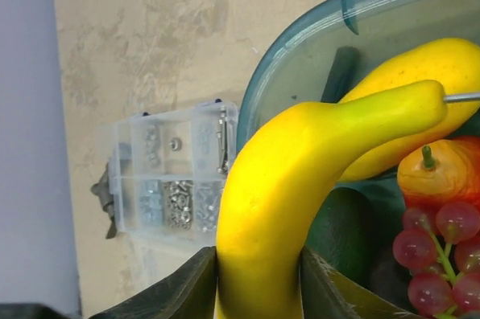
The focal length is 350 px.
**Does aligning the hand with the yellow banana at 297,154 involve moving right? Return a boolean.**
True

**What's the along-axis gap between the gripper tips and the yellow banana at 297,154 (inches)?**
0.2 inches in the pointing direction.

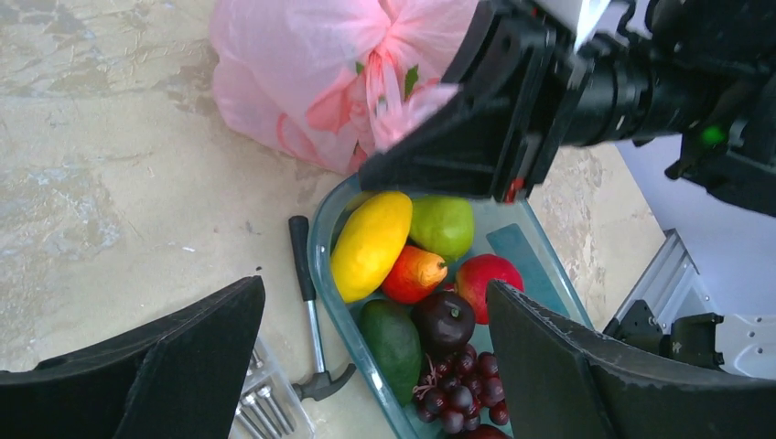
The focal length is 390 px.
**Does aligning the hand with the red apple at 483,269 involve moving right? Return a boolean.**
True

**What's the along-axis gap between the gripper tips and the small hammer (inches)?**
1.6 inches in the pointing direction.

